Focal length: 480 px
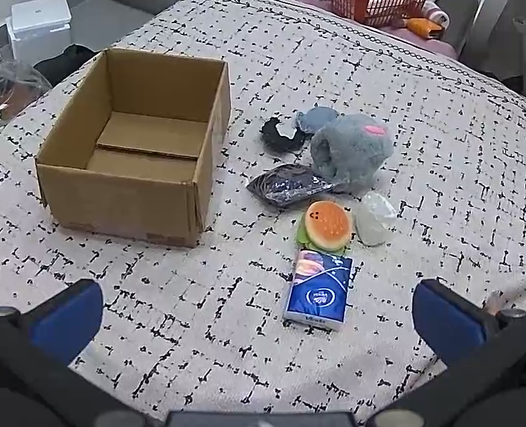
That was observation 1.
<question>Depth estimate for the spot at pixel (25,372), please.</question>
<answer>0.071 m</answer>
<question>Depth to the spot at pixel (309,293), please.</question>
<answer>0.416 m</answer>
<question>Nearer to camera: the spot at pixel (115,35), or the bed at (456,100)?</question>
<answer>the bed at (456,100)</answer>
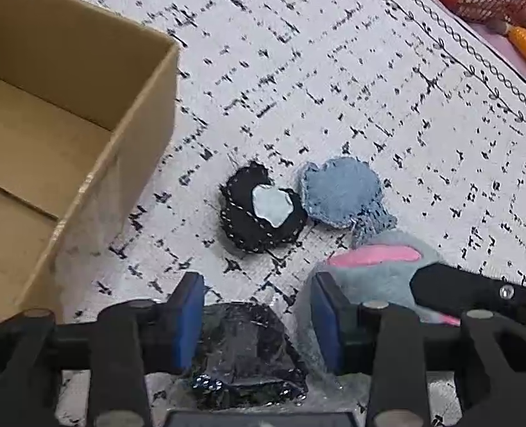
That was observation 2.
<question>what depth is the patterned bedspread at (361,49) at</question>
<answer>0.387 m</answer>
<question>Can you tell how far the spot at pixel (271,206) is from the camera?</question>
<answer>0.281 m</answer>
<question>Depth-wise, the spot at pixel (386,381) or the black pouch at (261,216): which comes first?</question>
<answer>the spot at pixel (386,381)</answer>
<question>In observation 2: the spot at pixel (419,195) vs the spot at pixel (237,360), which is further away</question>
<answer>the spot at pixel (419,195)</answer>
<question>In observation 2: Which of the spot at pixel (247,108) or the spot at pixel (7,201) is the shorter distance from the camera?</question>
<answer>the spot at pixel (7,201)</answer>
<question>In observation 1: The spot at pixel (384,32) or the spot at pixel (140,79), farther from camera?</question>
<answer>the spot at pixel (384,32)</answer>
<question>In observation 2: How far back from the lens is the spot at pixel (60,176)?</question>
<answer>0.259 m</answer>
